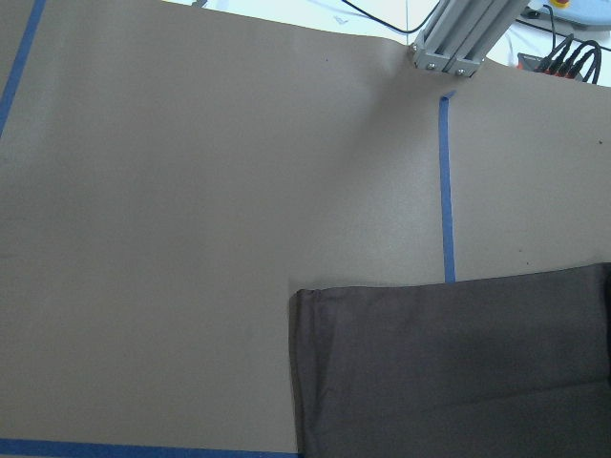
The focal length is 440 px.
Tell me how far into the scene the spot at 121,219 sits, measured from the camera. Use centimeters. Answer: About 36 centimeters.
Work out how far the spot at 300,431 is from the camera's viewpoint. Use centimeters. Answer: About 33 centimeters.
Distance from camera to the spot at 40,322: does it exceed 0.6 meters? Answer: No.
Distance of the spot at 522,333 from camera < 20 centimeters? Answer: No.
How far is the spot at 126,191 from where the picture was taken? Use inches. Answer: About 15 inches.
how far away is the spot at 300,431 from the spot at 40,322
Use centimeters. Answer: About 21 centimeters.
